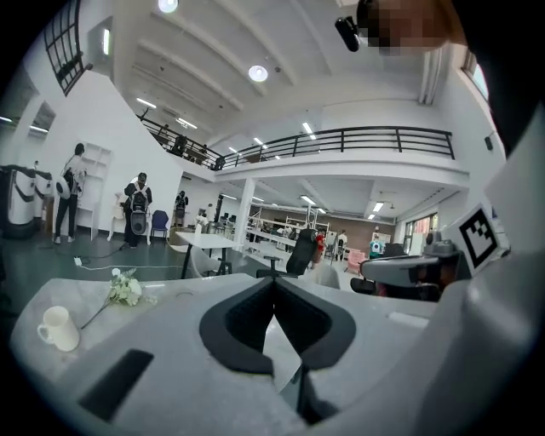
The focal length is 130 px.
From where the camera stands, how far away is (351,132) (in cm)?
259.7

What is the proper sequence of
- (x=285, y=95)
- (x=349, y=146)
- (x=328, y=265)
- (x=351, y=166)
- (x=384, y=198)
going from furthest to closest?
(x=285, y=95) → (x=384, y=198) → (x=349, y=146) → (x=351, y=166) → (x=328, y=265)

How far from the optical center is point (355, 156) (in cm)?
220.7

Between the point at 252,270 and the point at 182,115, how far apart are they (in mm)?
8504

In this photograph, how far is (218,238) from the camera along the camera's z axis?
1797mm

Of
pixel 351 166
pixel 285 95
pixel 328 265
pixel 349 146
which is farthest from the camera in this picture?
pixel 285 95

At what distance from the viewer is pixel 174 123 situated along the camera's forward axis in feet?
17.100

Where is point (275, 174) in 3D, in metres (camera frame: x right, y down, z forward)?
(0.064, -1.141, 3.469)

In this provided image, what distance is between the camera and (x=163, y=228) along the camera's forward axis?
8.810 feet

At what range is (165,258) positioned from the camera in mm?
2039

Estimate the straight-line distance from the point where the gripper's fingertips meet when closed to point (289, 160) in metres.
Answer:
3.381

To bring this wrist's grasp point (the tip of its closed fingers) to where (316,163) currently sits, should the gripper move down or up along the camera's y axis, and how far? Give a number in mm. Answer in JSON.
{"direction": "up", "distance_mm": 1252}

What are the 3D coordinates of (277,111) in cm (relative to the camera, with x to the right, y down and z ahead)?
(15.9, -413.3, 427.4)

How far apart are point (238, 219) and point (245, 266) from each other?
1.633 meters

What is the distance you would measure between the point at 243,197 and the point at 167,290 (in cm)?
376.3

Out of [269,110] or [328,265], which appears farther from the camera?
[269,110]

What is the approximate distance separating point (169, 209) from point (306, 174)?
12.239ft

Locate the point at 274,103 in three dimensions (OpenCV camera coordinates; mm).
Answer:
(60, -4619, 4314)

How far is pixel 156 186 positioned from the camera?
258.2 centimetres

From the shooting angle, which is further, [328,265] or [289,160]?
[289,160]

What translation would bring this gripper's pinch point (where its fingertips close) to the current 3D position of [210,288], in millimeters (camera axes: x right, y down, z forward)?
(-352, 351, 501)

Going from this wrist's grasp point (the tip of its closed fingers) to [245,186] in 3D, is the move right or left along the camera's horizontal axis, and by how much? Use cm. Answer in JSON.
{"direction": "left", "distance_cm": 91.3}

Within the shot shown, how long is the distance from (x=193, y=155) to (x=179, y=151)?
0.662 m

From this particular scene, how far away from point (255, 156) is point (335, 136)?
9.647ft

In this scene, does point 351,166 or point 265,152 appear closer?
point 351,166

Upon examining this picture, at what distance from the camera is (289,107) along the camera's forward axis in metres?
3.951

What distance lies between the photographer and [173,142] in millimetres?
3970
